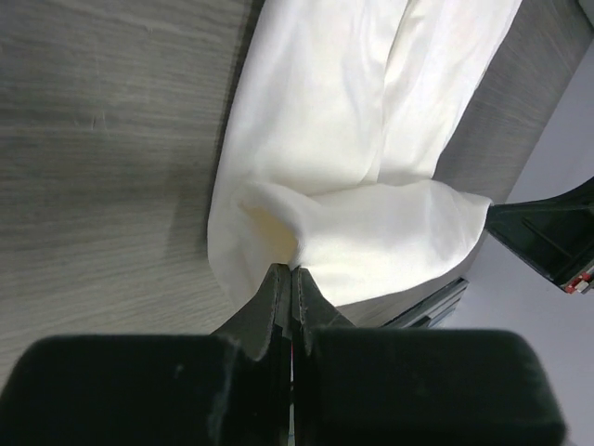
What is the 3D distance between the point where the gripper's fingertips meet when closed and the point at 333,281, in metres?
0.030

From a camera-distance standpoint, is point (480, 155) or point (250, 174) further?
point (480, 155)

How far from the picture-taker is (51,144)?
0.371 feet

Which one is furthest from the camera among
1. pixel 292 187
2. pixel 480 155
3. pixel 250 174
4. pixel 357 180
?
pixel 480 155

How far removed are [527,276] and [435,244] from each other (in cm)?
61.8

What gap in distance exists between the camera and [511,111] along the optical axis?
0.445 m

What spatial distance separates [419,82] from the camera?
0.774 feet

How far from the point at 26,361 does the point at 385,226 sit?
173 mm

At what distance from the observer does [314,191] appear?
0.664 ft

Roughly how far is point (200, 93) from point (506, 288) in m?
0.787

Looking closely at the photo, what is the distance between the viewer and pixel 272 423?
0.069 m

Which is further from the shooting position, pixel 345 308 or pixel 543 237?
pixel 345 308

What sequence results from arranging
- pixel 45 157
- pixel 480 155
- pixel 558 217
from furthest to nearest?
pixel 480 155
pixel 558 217
pixel 45 157

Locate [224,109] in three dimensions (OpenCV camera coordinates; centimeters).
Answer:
(-3.1, -4.8, 15.2)

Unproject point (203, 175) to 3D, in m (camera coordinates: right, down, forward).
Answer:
(-0.041, -0.022, 0.160)

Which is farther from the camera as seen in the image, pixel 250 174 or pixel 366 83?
pixel 366 83

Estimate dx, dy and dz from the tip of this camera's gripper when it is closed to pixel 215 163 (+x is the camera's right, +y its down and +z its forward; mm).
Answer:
(-33, -45, 13)

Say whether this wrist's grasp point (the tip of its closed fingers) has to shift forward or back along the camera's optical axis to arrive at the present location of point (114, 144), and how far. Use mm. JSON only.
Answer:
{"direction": "back", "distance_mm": 23}

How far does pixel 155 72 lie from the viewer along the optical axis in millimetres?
125

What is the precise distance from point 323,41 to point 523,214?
9.31 inches

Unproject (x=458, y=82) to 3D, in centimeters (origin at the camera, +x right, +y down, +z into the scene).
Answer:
(11.8, -10.4, 26.5)

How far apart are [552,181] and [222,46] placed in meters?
0.718

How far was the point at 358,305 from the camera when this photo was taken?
1.229 feet

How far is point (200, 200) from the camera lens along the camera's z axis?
165 mm

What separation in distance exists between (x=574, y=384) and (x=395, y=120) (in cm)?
74.2

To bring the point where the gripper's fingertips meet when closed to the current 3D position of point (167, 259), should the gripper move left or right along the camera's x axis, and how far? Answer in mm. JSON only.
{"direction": "left", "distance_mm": 57}

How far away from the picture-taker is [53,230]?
0.126 m
